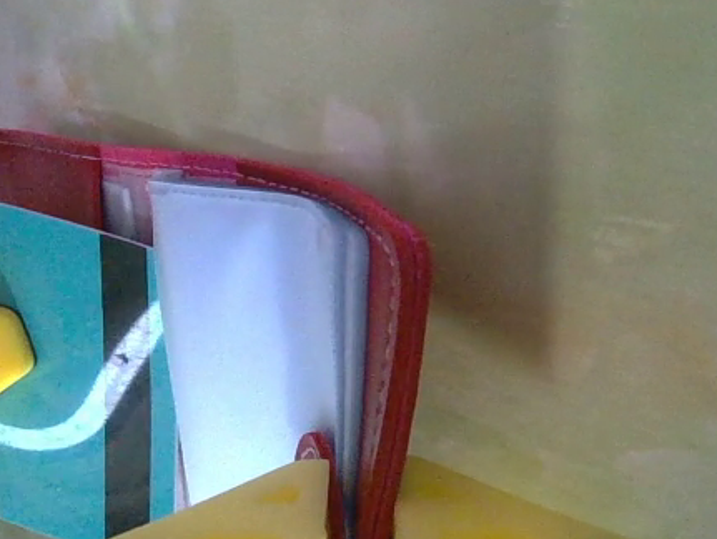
Tell me the distance from the viewpoint to the spot at (x=155, y=138).
(A) 9.7 in
(B) 5.2 in
(C) 2.8 in
(D) 1.5 in
B
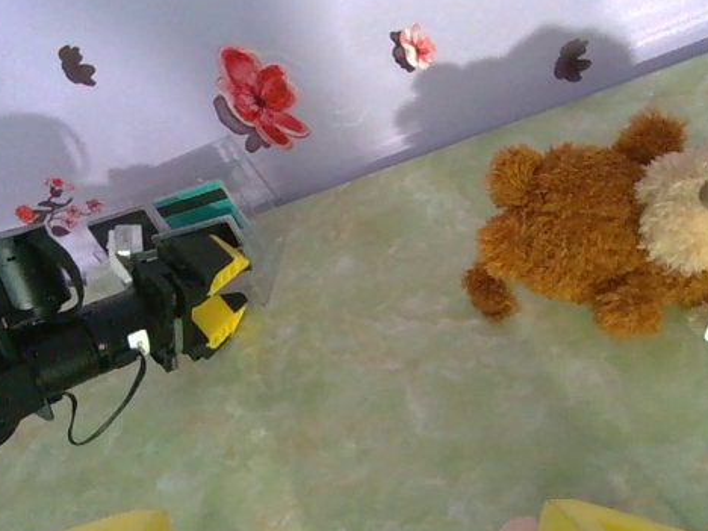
Tell me the distance from the viewpoint to the spot at (x=31, y=286).
(A) 27.5 in
(B) 15.5 in
(C) 8.8 in
(D) 4.9 in
B
